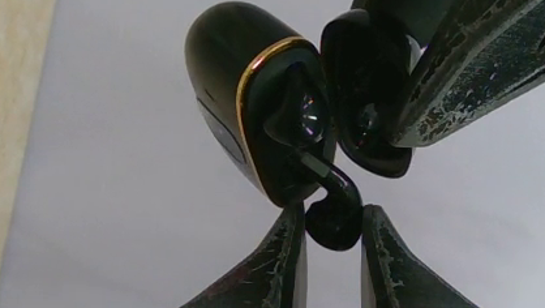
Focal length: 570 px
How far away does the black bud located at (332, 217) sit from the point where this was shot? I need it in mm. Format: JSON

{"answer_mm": 139}

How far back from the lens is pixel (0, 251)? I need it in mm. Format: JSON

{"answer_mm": 651}

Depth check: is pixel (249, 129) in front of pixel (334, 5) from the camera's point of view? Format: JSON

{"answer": true}

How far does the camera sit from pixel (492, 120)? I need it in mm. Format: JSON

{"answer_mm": 598}

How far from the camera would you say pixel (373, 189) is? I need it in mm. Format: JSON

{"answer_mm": 622}

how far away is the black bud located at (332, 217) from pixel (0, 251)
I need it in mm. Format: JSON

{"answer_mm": 601}

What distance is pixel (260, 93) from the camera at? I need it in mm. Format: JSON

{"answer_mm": 115}

